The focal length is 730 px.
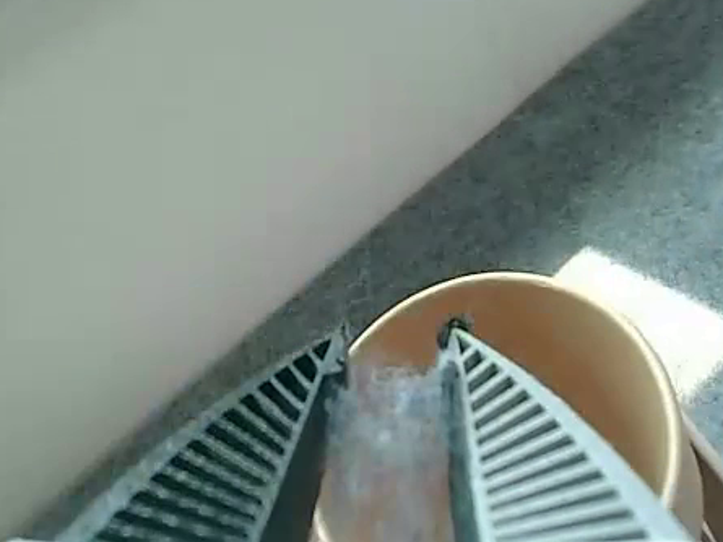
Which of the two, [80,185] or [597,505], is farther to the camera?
[80,185]

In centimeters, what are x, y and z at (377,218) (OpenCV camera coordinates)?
(1.0, -3.4, 47.1)

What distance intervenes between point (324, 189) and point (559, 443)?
0.341 meters

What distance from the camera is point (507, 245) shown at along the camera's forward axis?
1.392 ft

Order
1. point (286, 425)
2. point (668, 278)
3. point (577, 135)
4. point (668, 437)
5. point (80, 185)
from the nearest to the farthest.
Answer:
1. point (286, 425)
2. point (668, 437)
3. point (80, 185)
4. point (668, 278)
5. point (577, 135)

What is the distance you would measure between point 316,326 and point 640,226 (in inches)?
7.57

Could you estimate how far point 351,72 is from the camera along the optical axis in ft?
1.307

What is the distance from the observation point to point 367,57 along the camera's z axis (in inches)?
15.75

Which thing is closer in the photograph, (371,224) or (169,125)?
(169,125)

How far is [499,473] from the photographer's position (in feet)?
0.318

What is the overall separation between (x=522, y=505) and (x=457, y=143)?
0.408 meters

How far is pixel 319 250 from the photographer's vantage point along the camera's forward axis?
0.453 m

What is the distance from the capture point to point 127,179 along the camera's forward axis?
1.148 feet

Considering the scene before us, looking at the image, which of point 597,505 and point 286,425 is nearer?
point 597,505

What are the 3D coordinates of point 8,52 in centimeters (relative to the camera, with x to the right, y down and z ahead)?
(-14.0, -8.7, 28.9)

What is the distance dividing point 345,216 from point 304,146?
6.3 cm

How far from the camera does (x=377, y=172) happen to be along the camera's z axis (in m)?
0.450

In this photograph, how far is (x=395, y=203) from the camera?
474 mm

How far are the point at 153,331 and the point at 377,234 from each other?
15.0 cm

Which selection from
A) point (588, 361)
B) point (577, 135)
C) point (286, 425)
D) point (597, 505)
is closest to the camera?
point (597, 505)

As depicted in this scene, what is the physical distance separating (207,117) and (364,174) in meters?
0.117

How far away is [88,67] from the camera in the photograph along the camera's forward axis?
0.311 metres

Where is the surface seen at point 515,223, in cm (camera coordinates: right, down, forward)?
(9.2, -2.9, 43.3)
